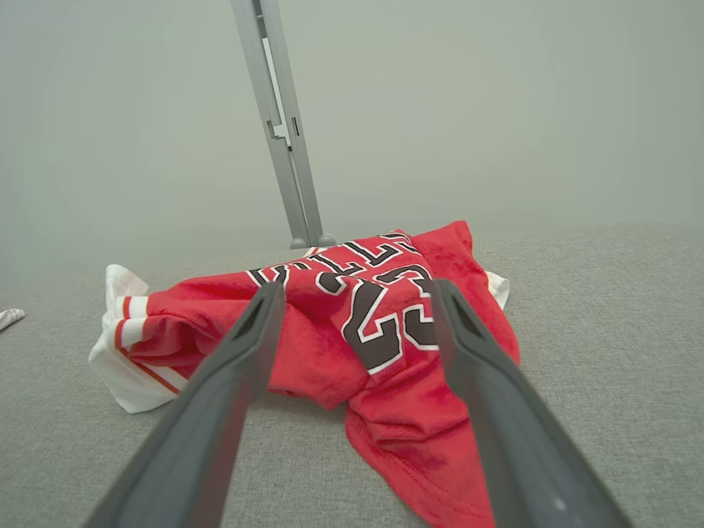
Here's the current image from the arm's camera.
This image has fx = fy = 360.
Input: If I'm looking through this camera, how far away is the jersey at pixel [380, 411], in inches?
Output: about 8.4 in
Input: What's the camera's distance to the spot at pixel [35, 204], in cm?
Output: about 83.2 cm
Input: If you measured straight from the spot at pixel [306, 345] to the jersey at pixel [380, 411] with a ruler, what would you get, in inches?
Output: about 2.4 in
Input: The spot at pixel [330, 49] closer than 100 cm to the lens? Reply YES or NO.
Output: YES
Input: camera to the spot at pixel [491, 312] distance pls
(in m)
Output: about 0.268 m
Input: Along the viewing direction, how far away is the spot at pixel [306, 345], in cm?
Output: about 23.2 cm
